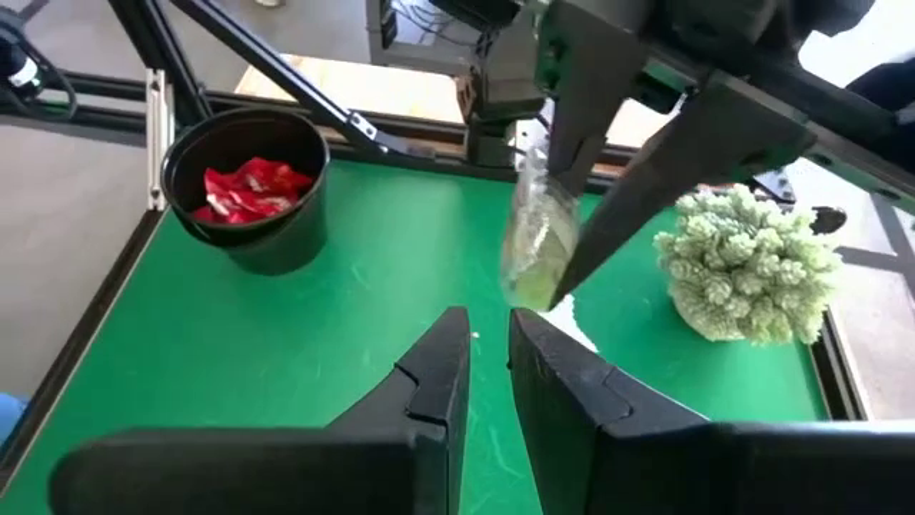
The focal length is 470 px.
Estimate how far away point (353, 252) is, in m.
0.514
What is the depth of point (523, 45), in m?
0.434
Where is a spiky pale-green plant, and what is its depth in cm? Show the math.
Location: (751, 265)
Edges: (715, 339), (769, 200)
Size in the image = sqrt((769 - 715)^2 + (339 - 200)^2) = 149 px
Actual size ≈ 13.3 cm
Depth = focal length * actual size / size in the image = 470 * 13.3 / 149 = 42.0 cm
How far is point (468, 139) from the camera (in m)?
0.559
